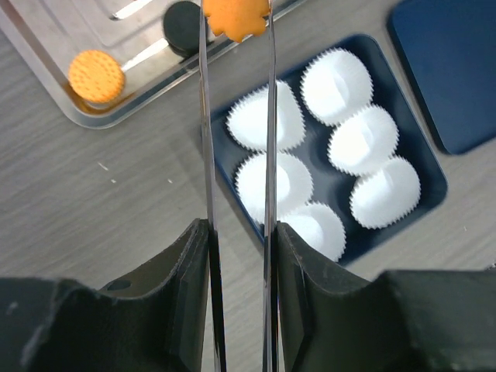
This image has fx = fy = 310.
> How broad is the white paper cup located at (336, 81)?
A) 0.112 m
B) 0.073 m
B
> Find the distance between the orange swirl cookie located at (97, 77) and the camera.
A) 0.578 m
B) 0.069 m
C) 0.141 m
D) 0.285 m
D
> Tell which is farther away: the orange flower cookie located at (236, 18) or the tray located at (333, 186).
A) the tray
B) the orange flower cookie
A
